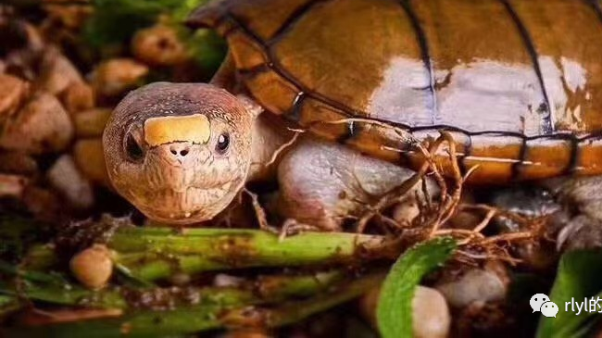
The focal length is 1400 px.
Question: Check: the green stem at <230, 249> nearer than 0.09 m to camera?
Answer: no

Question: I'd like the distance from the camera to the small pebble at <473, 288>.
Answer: 0.227 m

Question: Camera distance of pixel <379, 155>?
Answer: 0.234 m

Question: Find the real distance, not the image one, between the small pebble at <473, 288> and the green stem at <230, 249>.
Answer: 0.040 m

